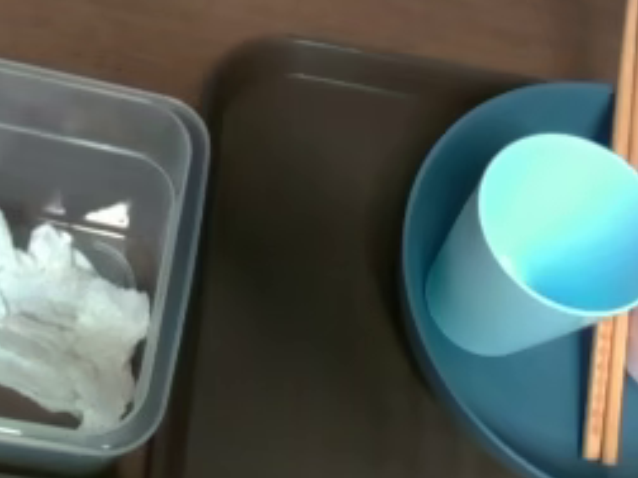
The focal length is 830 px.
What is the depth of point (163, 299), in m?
0.27
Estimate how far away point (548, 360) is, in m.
0.38
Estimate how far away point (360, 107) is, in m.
0.42
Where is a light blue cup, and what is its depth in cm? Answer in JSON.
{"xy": [553, 254], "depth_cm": 36.0}
